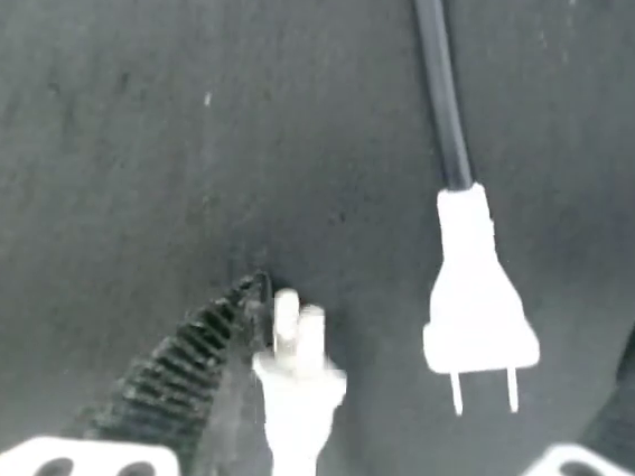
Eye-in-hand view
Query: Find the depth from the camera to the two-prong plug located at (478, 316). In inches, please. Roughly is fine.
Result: 5 in
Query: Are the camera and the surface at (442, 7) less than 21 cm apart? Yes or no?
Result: Yes
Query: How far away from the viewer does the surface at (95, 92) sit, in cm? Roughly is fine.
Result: 10 cm
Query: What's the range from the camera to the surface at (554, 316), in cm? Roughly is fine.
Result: 13 cm
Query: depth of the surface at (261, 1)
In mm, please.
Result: 90 mm
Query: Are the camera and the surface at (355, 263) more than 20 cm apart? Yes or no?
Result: No
